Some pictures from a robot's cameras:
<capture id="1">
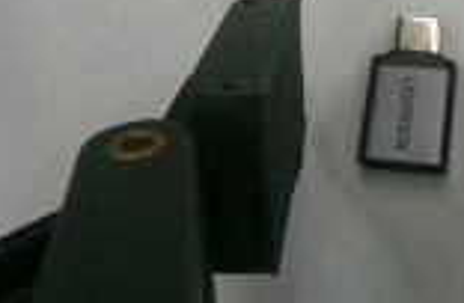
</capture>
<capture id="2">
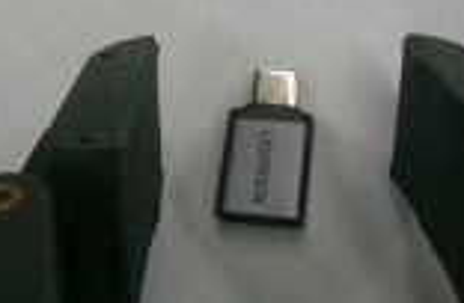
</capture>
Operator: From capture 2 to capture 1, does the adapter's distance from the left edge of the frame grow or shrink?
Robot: grow
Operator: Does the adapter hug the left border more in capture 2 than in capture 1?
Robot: yes
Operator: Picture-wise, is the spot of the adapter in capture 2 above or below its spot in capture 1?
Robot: below
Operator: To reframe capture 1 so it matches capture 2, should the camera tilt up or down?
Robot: up
